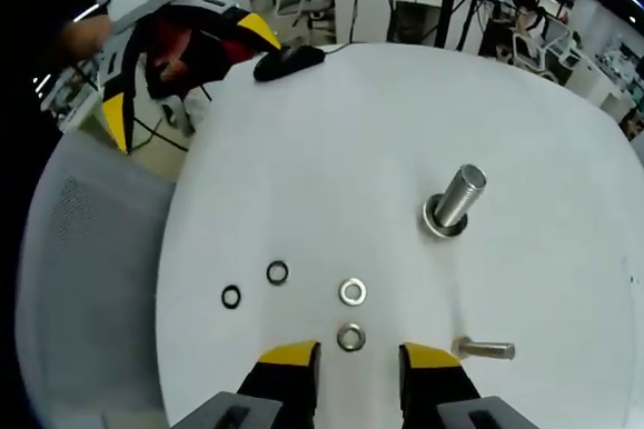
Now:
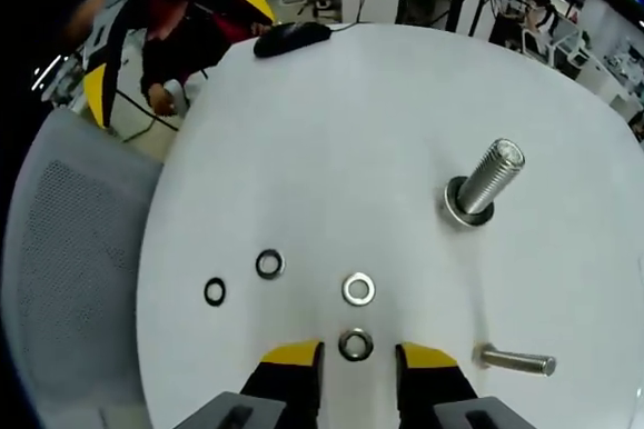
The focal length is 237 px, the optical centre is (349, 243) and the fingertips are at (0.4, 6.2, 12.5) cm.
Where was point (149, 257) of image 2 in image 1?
[168, 268]
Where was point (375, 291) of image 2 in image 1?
[367, 293]
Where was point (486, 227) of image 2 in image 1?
[461, 236]
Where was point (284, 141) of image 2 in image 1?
[285, 165]
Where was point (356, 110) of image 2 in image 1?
[348, 134]
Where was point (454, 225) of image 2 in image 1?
[433, 236]
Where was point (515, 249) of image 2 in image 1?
[491, 254]
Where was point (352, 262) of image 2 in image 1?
[346, 270]
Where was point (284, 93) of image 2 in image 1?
[283, 119]
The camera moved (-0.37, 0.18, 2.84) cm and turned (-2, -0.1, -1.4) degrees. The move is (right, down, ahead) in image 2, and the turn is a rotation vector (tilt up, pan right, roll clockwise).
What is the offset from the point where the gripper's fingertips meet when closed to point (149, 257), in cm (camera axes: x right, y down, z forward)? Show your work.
Match in image 1: (168, 268)
Lens distortion: too large to triangulate
Depth by eye ≈ 14.1 cm
Right of the camera ≈ -16.3 cm
Down from the camera ≈ 1.2 cm
Offset = (right, down, depth) − fingertips = (-16.3, 1.2, 14.1) − (0.4, 6.2, 12.5) = (-16.7, -5.0, 1.6) cm
Would closing now pinch that exact spot? no
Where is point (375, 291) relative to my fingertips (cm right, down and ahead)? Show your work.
Match in image 1: (367, 293)
Lens distortion: small
Without the rotation = (367, 293) rotated by (2, 0.1, 1.4) degrees = (366, 285)
Parallax in x = 366 − 375 = -9 px, too small to triangulate
Depth by eye ≈ 13.2 cm
Right of the camera = (x − centre x) × depth ÷ focal length = (375 − 349) × 13.2 ÷ 237 = 1.4 cm
Down from the camera = (y − centre y) × depth ÷ focal length = (291 − 243) × 13.2 ÷ 237 = 2.7 cm
Offset = (right, down, depth) − fingertips = (1.4, 2.7, 13.2) − (0.4, 6.2, 12.5) = (1.0, -3.5, 0.7) cm
Would closing now pinch that exact spot? no
